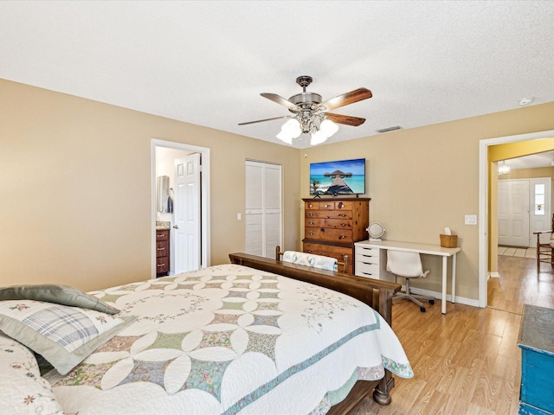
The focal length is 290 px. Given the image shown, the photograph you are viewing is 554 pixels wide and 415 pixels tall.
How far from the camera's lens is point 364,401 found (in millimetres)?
1942

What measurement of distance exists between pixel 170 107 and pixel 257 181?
196 centimetres

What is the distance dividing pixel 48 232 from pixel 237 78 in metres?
2.34

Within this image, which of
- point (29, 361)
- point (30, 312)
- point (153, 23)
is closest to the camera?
point (29, 361)

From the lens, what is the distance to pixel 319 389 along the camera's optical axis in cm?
136

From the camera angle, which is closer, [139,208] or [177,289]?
[177,289]

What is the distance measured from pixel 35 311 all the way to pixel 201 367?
0.77 m

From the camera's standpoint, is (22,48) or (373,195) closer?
(22,48)

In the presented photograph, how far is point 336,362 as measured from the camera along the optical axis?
1466 millimetres

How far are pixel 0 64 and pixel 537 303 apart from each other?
6.22 m

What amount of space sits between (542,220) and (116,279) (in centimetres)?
978

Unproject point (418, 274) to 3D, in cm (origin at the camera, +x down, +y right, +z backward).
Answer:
(83, 176, -354)

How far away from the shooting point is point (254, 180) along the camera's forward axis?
482cm

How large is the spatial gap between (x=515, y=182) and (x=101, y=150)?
32.1 feet

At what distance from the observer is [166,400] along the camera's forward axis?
0.94 meters

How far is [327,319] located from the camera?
1540 mm

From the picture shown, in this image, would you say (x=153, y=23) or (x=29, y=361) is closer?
(x=29, y=361)

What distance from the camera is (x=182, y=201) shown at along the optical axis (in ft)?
15.1

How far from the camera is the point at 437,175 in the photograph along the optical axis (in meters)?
3.97

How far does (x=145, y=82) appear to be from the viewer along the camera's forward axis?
262cm

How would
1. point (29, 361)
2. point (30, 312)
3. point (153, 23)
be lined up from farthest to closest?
point (153, 23) > point (30, 312) > point (29, 361)

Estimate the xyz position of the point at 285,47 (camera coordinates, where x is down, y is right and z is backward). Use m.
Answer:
(-1.14, 0.06, -2.04)

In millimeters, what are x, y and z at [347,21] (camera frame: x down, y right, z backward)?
(-1146, 433, -1753)
